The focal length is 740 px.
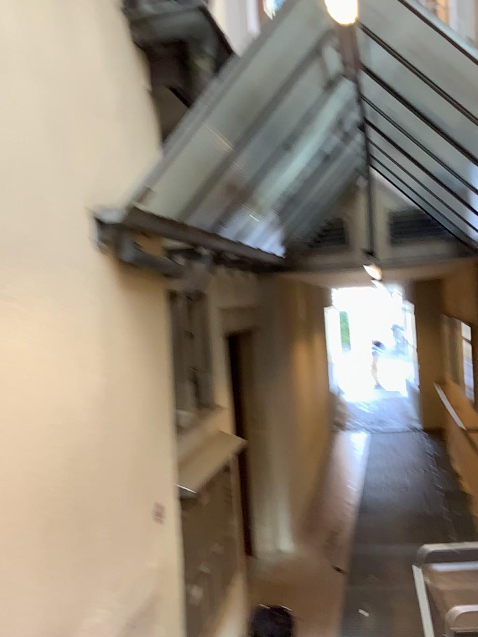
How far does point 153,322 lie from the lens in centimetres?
322

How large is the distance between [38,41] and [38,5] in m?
0.11

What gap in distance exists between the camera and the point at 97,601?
97.6 inches

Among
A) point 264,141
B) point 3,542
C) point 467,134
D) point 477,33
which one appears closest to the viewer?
point 3,542

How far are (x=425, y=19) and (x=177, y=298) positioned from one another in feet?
8.35

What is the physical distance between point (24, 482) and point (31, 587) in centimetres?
29

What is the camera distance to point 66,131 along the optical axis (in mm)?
2472

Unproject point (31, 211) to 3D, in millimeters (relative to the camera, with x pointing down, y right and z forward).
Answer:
(-313, -608, 2227)

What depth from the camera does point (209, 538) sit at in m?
4.21

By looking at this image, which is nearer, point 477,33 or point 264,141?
point 264,141

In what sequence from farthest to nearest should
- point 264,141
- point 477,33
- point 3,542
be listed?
point 477,33, point 264,141, point 3,542

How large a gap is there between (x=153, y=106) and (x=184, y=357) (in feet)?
5.83

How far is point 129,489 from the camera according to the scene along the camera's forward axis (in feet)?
9.24

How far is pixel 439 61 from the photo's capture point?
267 centimetres

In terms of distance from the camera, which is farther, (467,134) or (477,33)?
(477,33)

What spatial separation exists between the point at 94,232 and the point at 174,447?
1.21 m

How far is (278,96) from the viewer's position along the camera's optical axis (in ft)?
10.3

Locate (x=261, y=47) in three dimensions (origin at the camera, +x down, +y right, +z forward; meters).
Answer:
(-0.96, 0.08, 2.70)

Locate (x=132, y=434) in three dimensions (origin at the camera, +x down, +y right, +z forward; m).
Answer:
(0.45, -0.41, 2.90)

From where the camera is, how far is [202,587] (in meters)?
4.08

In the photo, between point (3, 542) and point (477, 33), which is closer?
point (3, 542)

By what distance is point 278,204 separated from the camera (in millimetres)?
4222

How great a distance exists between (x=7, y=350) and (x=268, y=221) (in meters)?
2.54
